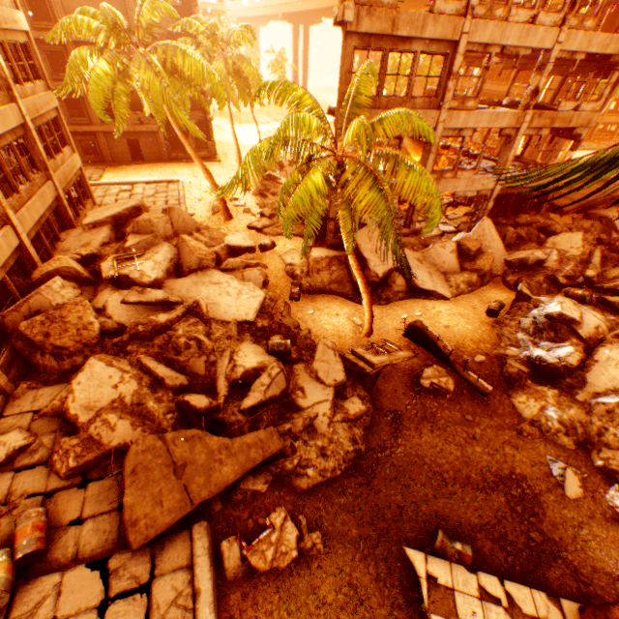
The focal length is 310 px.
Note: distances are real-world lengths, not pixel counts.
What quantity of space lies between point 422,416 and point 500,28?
1548cm

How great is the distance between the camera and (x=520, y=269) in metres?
16.5

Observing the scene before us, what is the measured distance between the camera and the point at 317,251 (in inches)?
628

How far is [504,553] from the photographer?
7.66 m

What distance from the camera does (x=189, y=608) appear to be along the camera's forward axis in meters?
6.04

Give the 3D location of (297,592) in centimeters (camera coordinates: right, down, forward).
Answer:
(-25, 592, 648)

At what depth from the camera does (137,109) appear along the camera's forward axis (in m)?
36.2

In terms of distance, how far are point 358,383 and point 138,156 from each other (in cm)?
3433

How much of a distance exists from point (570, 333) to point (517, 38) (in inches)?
484

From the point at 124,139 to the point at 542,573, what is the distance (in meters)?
38.7

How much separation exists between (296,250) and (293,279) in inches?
79.9

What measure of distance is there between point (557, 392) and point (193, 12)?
3935 cm

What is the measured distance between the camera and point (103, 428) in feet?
27.3

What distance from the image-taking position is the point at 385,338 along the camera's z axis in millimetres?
12828

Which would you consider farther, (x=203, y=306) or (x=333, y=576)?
(x=203, y=306)

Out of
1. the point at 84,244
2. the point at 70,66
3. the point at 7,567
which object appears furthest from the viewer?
the point at 70,66

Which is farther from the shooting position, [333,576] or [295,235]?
[295,235]

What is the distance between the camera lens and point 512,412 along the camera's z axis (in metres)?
10.6

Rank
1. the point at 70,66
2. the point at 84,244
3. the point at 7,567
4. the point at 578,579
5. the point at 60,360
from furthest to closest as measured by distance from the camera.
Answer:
the point at 70,66 > the point at 84,244 > the point at 60,360 > the point at 578,579 > the point at 7,567

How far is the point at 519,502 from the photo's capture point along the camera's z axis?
27.7 ft

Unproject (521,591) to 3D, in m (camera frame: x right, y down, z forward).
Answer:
(4.70, 6.24, 6.85)

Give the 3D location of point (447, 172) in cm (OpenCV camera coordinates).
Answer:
(708, -703, 1589)
